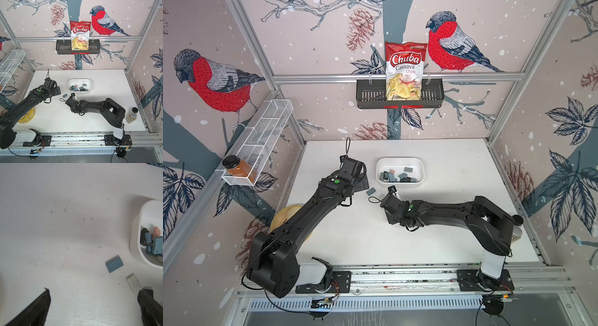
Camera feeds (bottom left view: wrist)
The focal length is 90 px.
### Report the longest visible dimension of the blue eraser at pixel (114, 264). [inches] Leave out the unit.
1.8

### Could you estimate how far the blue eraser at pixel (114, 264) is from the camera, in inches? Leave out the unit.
9.8

